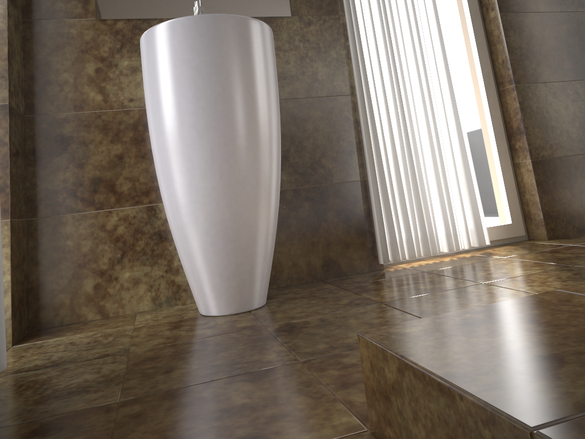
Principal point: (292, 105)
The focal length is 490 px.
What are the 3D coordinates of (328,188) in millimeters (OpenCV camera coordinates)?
(142, 328, 1965)

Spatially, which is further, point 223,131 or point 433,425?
point 223,131

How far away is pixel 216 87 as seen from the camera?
148 cm

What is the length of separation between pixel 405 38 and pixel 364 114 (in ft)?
1.42

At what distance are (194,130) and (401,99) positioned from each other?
978 millimetres

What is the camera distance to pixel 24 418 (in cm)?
85

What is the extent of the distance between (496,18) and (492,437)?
227cm

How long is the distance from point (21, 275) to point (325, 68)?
132 cm

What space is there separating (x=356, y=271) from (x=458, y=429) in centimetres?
151

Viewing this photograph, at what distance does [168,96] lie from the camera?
1497mm

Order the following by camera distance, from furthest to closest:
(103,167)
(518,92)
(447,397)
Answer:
(518,92) → (103,167) → (447,397)

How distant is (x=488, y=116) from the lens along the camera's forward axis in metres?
2.37

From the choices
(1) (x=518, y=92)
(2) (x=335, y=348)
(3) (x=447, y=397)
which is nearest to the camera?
(3) (x=447, y=397)

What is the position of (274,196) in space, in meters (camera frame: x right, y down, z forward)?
(-0.06, 0.29, 1.56)

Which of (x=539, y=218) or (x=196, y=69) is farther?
(x=539, y=218)

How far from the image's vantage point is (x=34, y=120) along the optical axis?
1.74 meters

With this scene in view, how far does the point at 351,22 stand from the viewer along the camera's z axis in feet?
6.89

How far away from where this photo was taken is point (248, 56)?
60.8 inches

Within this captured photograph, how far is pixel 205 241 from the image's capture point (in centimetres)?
145

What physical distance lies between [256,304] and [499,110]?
1.53m

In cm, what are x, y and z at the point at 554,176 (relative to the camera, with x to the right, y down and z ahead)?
(120, 32, 226)

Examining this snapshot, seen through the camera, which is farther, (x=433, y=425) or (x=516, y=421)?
(x=433, y=425)

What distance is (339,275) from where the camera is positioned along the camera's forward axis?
1.90 metres
